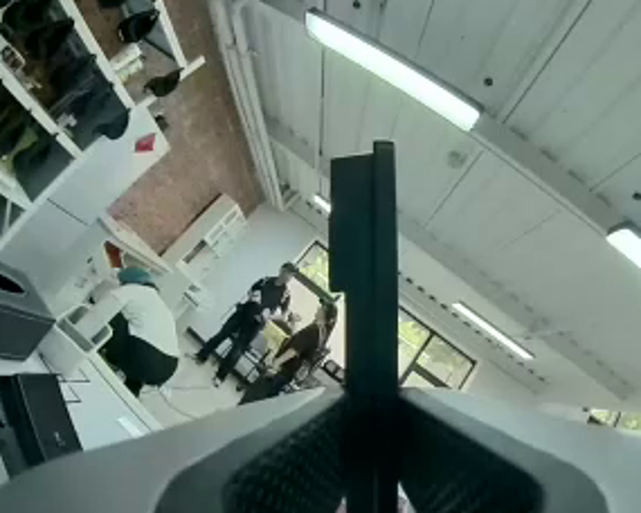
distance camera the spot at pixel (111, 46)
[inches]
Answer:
80.2
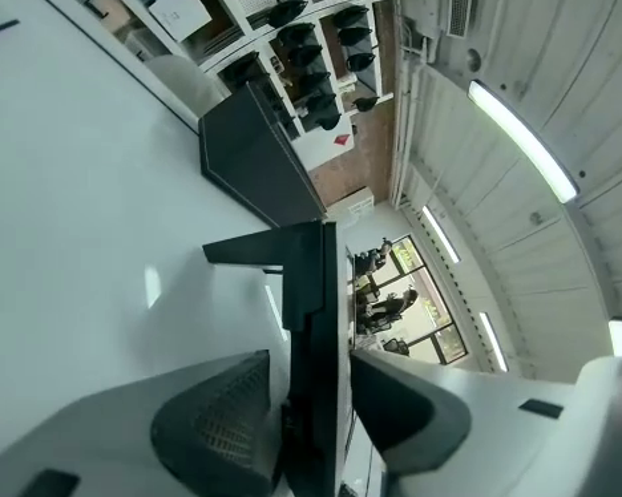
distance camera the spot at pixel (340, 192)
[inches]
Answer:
183.2
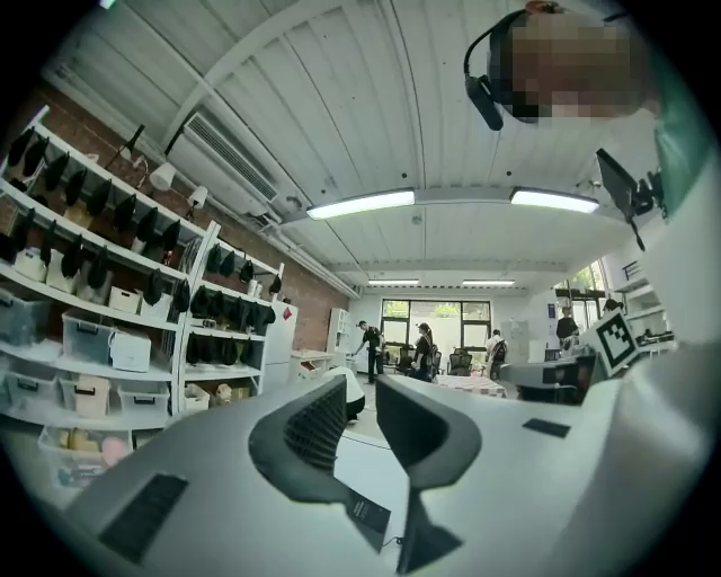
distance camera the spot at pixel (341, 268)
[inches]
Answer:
177.7
